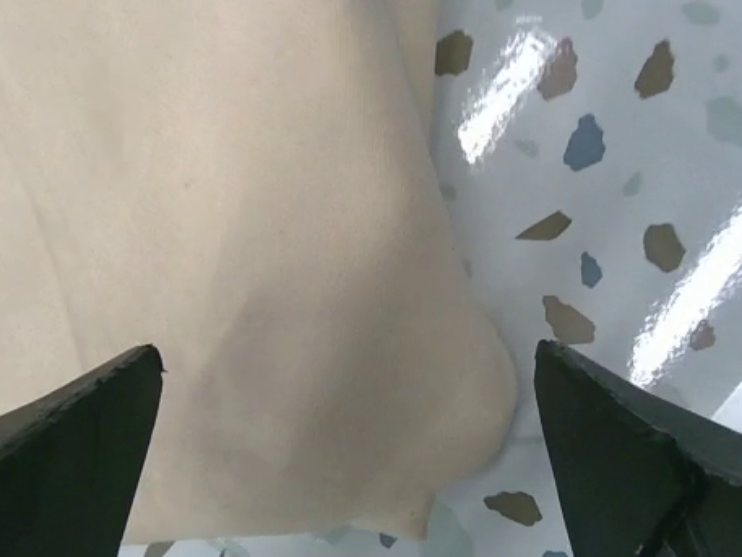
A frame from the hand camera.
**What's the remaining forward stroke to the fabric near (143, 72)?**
approximately 3.1 in

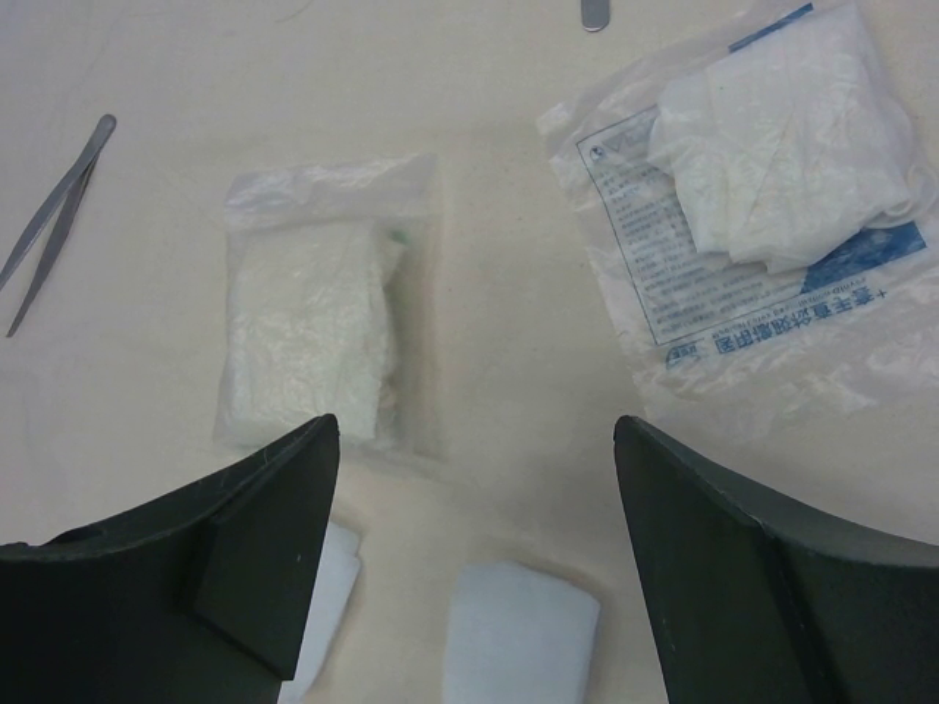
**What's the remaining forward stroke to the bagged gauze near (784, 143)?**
approximately 3.1 in

